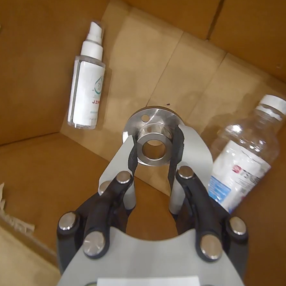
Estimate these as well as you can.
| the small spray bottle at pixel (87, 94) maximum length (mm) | 139 |
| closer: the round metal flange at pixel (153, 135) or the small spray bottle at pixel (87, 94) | round metal flange |
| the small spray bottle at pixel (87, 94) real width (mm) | 38 |
